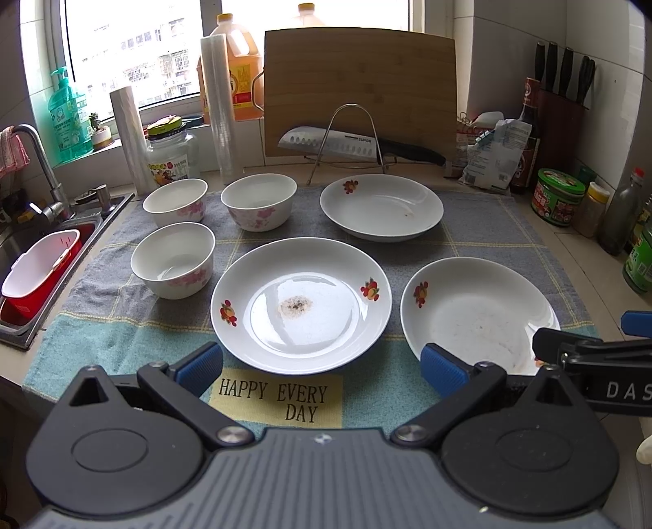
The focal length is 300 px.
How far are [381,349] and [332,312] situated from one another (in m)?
0.07

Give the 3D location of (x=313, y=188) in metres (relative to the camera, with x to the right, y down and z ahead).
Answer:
(-0.018, -0.147, 0.541)

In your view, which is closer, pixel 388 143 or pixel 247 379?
pixel 247 379

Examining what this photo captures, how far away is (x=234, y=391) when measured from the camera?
0.854 feet

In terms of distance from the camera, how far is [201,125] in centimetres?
57.7

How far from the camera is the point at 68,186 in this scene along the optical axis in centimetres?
62.9

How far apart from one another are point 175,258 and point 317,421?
0.926 feet

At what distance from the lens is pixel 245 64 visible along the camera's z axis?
0.50m

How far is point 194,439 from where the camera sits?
0.06 m

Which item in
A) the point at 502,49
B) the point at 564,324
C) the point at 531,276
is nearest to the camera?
the point at 564,324

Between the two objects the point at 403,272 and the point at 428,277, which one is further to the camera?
the point at 403,272

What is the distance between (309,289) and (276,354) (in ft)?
0.30

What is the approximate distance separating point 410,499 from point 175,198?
21.77 inches

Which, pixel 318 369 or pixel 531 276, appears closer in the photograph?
pixel 318 369

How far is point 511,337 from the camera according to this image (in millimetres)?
278

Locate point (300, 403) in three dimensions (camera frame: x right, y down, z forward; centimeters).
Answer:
(-2.0, 11.6, 25.1)

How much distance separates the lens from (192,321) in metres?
0.32

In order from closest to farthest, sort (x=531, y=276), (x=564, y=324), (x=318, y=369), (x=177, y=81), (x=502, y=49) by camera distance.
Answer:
(x=318, y=369) < (x=564, y=324) < (x=531, y=276) < (x=502, y=49) < (x=177, y=81)

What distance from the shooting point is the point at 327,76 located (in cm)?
46.6

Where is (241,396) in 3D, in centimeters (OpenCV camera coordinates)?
(-7.5, 11.5, 25.6)

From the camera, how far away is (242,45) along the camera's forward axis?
1.583 feet

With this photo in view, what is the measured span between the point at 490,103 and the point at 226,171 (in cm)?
57.3

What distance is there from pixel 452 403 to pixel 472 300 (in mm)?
283
